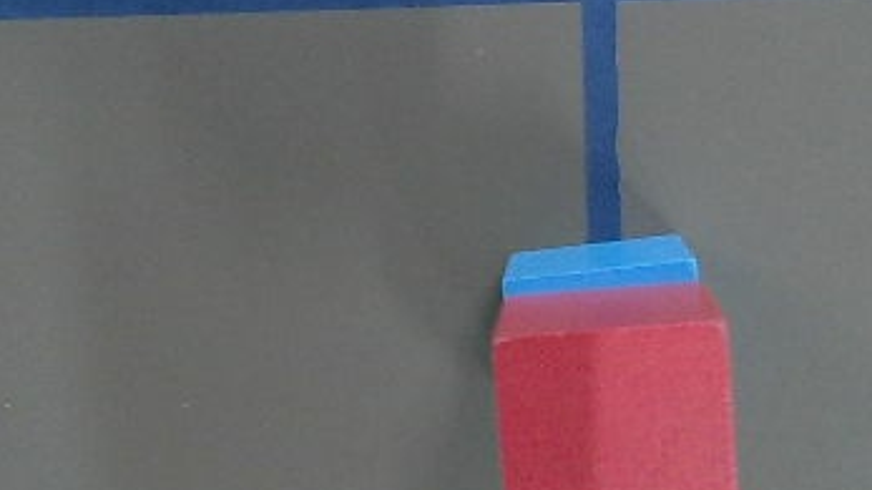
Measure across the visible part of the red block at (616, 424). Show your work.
Actual span ≈ 5.0 cm
Edge pixels: (498, 435), (734, 415)
Span in pixels = sqrt((734 - 498)^2 + (435 - 415)^2) = 237 px
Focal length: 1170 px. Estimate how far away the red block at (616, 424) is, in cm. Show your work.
Distance = focal length * actual span / span in pixels = 1170 * 5.0 / 237 = 24.7 cm
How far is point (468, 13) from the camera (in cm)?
32.5
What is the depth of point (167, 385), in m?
0.34
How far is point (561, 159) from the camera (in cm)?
33.1
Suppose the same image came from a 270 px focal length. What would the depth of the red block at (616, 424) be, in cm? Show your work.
Distance = focal length * actual span / span in pixels = 270 * 5.0 / 237 = 5.7 cm
